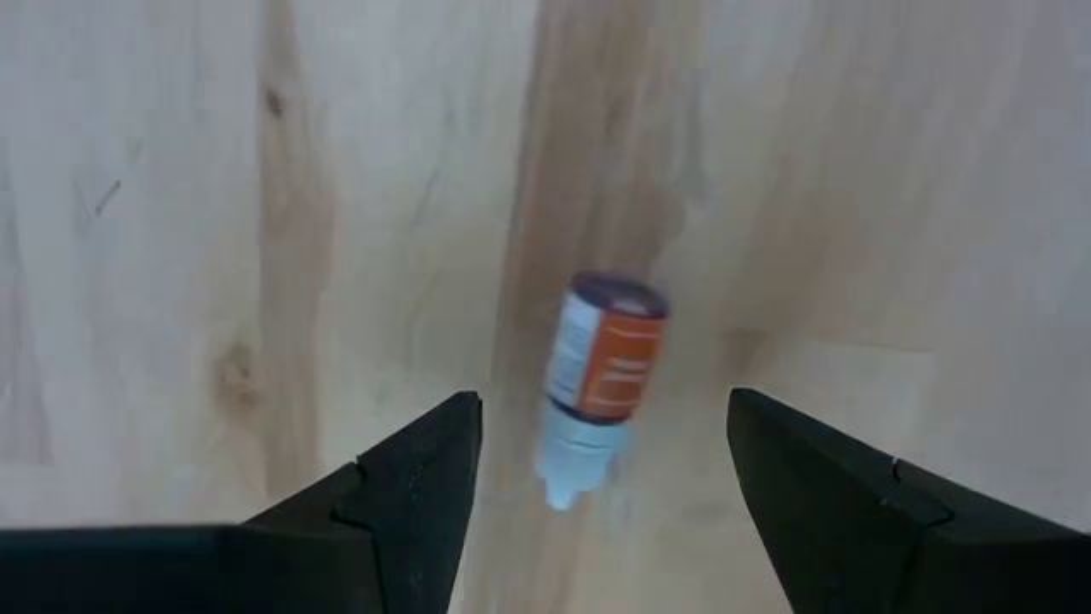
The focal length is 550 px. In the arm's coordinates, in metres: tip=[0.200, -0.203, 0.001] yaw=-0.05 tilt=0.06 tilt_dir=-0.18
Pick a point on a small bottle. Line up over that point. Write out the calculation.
Small bottle: at (595, 382)
Where the gripper would land: (601, 409)
Offset right in the image ≈ -0.003 m
Offset up in the image ≈ 0.011 m
Image right, in the arm's axes = (cos(yaw), sin(yaw)) = (cos(-0.05), sin(-0.05)) = (0.999, -0.050)
Image up, in the arm's axes = (-sin(yaw), cos(yaw)) = (0.050, 0.999)
Move = offset right × image right + offset up × image up = -0.003 × (0.999, -0.050) + 0.011 × (0.050, 0.999) = (-0.002, 0.011) m
Goal = tip + move = (0.200, -0.203) + (-0.002, 0.011) = (0.198, -0.192) m
Length of the move = √((-0.002)² + 0.011²) = 0.011 m
Lined up before the move (within 0.02 m)? 0.011 < 0.02, so yes
